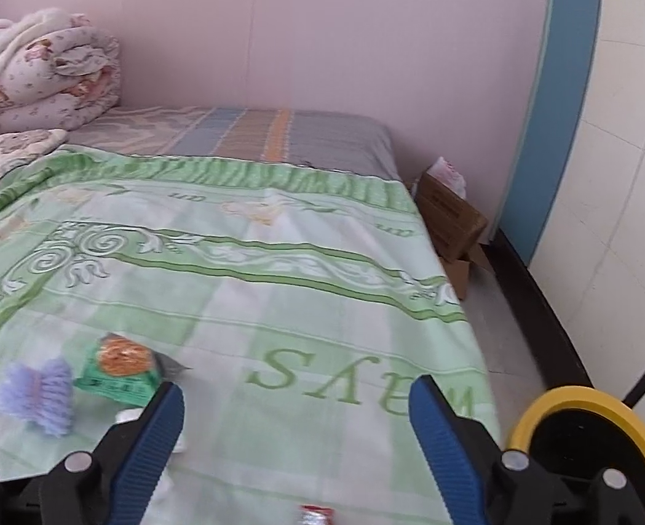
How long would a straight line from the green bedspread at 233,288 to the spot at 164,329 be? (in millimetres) about 99 millimetres
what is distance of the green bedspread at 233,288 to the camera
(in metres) about 0.425 metres
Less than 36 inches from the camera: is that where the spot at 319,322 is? yes
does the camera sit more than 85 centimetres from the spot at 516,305 yes
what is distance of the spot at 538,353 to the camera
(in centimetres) about 116.4 centimetres
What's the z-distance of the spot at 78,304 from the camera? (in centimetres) about 36.3 centimetres
